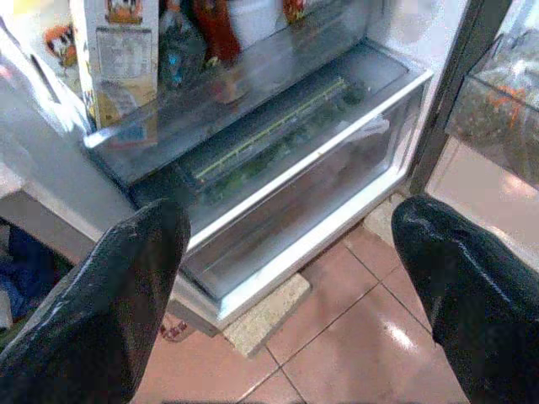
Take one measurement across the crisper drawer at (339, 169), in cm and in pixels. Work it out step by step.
Real span: about 47.6 cm
Edges: (197, 282), (418, 107)
Apparent span = sqrt((418 - 197)^2 + (282 - 107)^2) = 282 px
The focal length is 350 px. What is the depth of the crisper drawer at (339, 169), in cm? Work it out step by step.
Distance from the camera = focal length * real span / apparent span = 350 * 47.6 / 282 = 59.1 cm
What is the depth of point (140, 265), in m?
0.069
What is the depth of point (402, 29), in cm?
53.1
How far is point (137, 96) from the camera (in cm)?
39.1
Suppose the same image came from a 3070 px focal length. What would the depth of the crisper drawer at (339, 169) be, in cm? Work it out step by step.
Distance from the camera = focal length * real span / apparent span = 3070 * 47.6 / 282 = 518.2 cm
